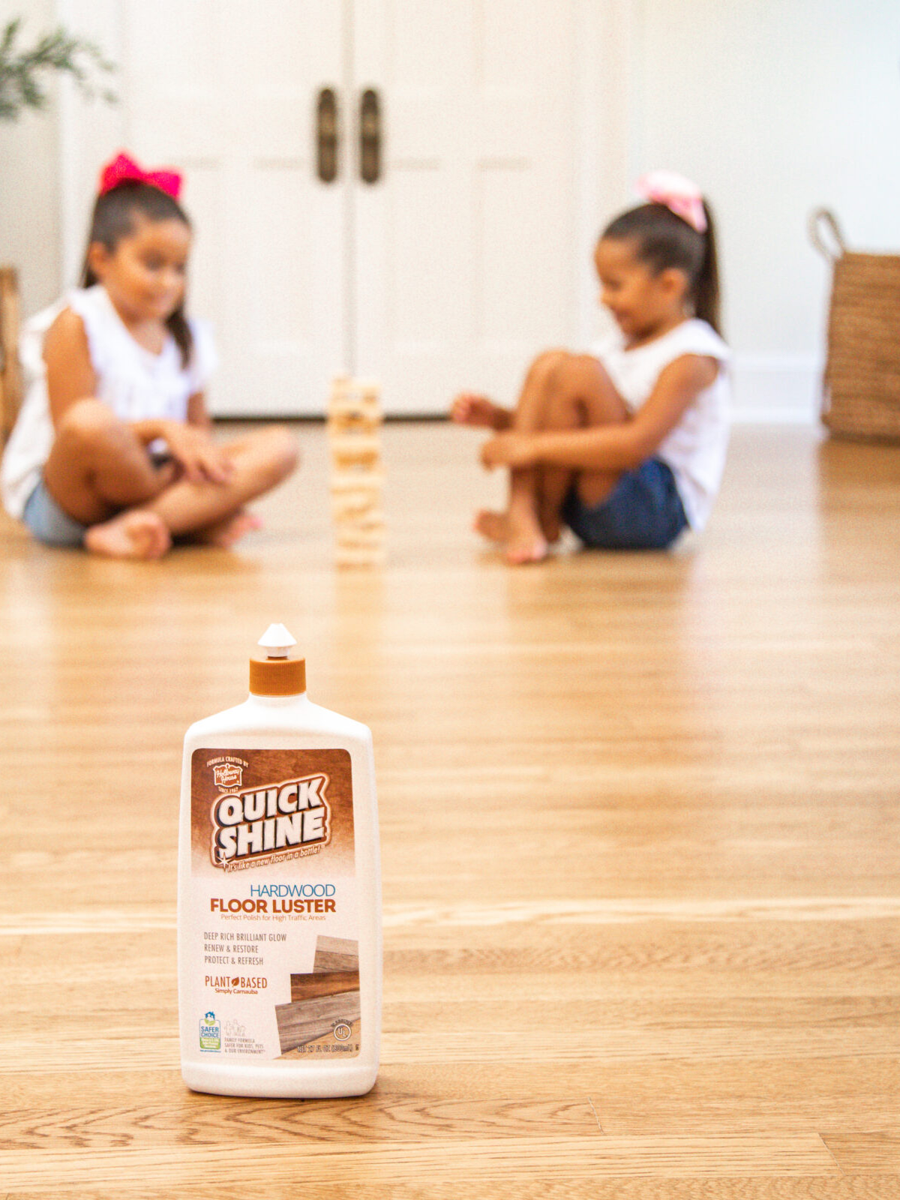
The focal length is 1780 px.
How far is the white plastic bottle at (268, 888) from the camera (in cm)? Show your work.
Opposite edges: (280, 623), (280, 1096)
Physical size: about 25.2 cm
Size in pixels = 1096 - 623 = 473 px
Distance from the camera = focal length * physical size / size in pixels = 1780 * 25.2 / 473 = 94.8 cm
